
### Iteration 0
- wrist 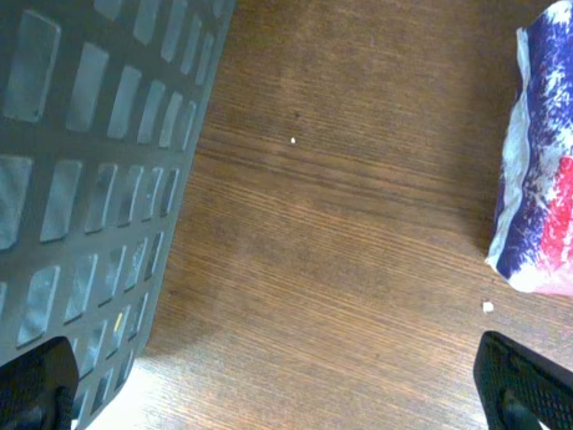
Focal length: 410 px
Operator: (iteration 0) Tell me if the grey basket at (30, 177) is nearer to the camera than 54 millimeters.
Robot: No.

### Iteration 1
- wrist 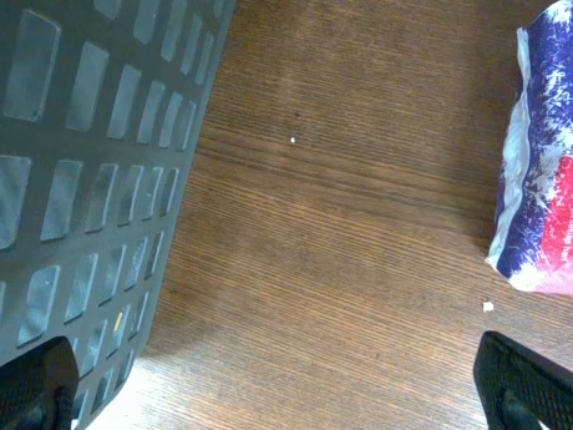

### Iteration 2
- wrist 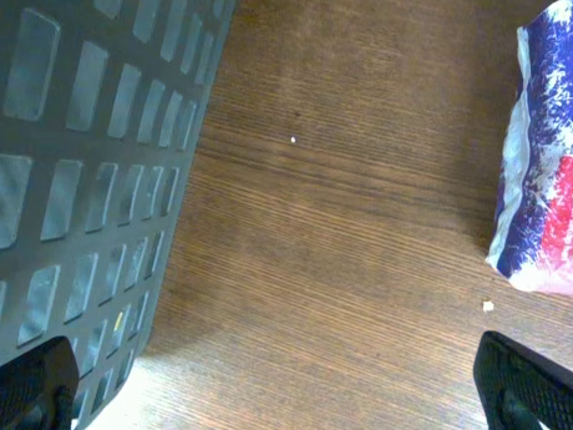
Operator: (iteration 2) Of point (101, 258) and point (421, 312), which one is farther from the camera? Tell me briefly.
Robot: Point (421, 312), I'd say.
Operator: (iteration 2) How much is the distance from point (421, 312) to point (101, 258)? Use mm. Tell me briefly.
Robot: Straight line: 183 millimeters.

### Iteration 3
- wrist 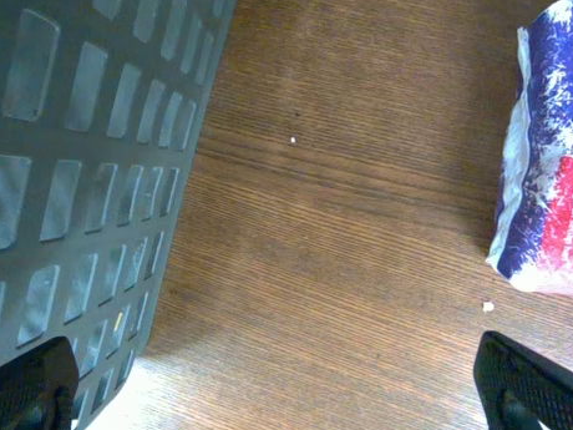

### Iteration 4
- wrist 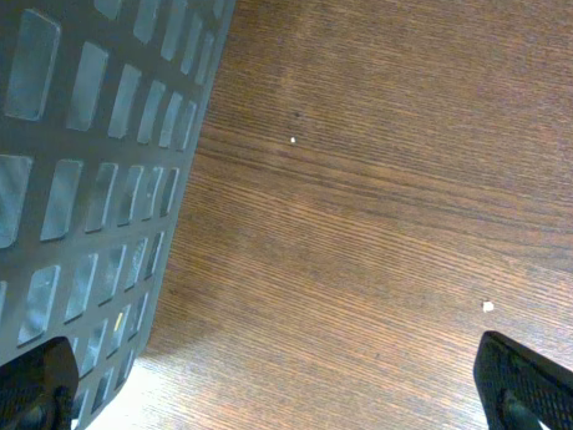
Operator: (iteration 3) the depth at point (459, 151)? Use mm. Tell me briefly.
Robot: That's 241 millimeters.
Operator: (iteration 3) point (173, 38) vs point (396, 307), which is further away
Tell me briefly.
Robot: Farther: point (396, 307)

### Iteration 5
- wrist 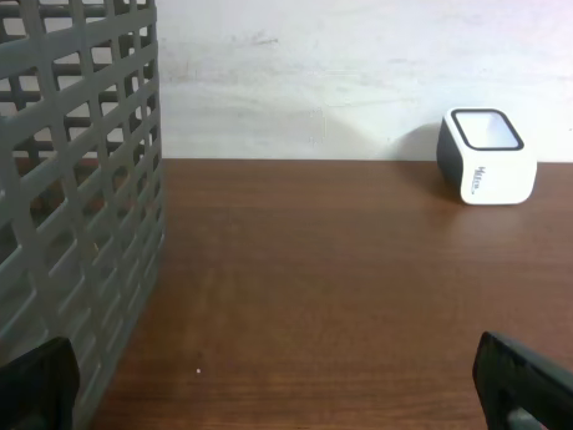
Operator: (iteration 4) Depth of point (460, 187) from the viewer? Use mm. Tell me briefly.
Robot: Close to 242 millimeters.
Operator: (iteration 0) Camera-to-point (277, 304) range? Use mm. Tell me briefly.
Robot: Approximately 266 millimeters.
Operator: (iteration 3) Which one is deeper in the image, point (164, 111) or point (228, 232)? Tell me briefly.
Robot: Point (228, 232) is more distant.
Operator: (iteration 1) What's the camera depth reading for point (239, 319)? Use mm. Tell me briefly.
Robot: It's roughly 272 millimeters from the lens.
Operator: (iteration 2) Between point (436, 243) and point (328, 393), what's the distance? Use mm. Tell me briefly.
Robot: approx 118 millimeters
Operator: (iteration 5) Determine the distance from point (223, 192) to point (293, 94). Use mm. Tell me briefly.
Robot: Close to 180 millimeters.
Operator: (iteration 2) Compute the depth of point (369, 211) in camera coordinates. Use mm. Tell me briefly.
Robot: Maybe 252 millimeters.
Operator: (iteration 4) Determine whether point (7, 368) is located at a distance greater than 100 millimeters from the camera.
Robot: No.
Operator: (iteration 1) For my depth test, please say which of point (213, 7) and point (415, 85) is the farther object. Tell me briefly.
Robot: Point (415, 85) is further.
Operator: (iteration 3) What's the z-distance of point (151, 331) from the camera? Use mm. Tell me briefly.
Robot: Maybe 286 millimeters.
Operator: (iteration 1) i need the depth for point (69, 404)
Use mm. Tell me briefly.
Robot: Roughly 92 millimeters from the viewpoint.
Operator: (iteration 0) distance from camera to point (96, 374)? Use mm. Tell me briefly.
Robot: Roughly 194 millimeters.
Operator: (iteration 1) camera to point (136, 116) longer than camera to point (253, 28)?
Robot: No.
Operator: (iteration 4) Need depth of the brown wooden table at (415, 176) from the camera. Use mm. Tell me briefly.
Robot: It's about 247 millimeters away.
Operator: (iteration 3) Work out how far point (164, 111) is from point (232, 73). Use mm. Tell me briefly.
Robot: The distance is about 89 millimeters.
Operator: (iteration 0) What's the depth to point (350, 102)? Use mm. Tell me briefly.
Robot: That's 252 millimeters.
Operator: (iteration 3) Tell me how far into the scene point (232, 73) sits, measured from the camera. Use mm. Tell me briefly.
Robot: Maybe 267 millimeters.
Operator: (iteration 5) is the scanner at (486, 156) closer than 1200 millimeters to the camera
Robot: Yes.
